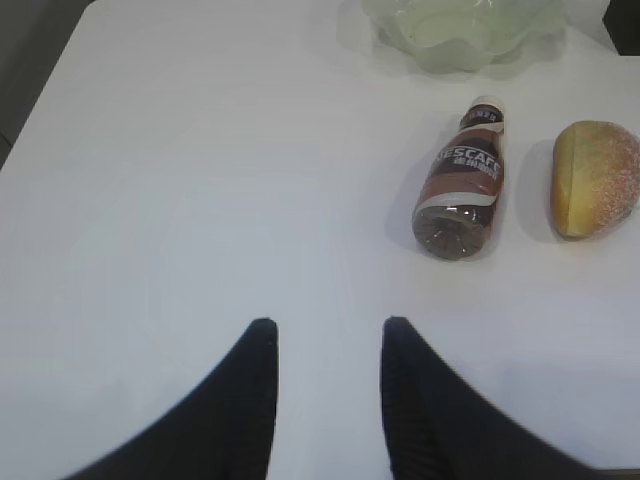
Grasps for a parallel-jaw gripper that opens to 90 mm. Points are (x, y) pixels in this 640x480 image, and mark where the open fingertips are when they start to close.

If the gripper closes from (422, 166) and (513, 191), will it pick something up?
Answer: Yes

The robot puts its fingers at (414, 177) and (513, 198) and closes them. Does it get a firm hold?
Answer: Yes

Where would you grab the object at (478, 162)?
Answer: [[427, 154], [515, 176]]

